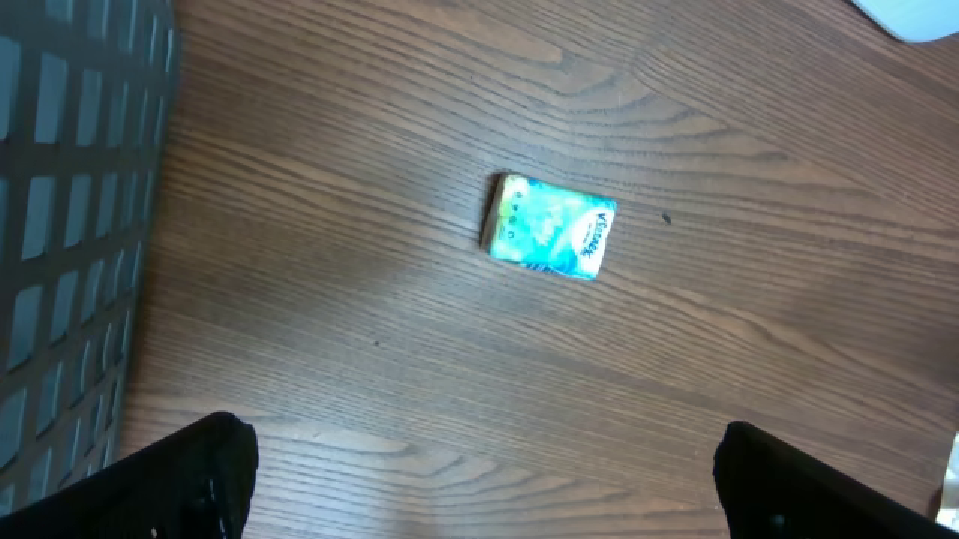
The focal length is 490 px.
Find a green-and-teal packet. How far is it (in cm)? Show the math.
Position in the image: (547, 219)
Edges: (490, 212), (605, 242)
Size in pixels = sqrt((605 - 490)^2 + (242 - 212)^2) = 119 px
Real size ≈ 7.5 cm
Distance = focal length * real size / size in pixels = 490 * 7.5 / 119 = 30.9 cm
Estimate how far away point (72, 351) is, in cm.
19.6
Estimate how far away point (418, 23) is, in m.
0.291
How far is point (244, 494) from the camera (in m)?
0.097
